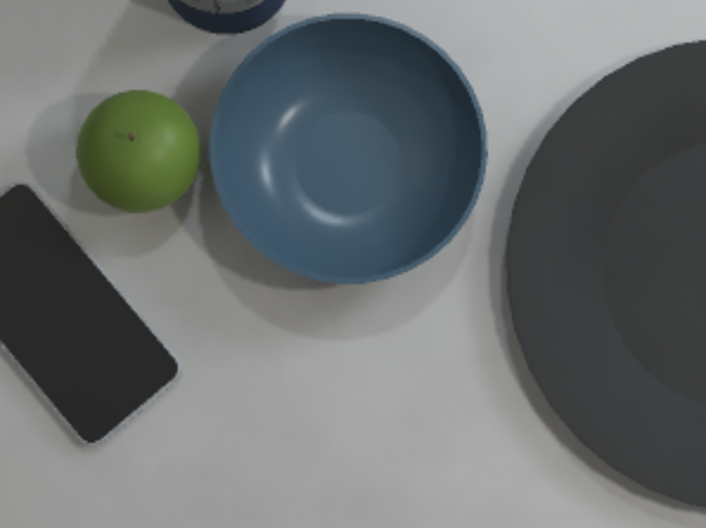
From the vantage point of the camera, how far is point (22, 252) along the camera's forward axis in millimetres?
893

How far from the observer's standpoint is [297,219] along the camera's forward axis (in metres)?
0.901

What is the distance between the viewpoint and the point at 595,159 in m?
0.903

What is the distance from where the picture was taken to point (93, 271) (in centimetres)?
89.2

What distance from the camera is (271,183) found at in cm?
90.2

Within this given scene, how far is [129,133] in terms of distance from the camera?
0.839 meters
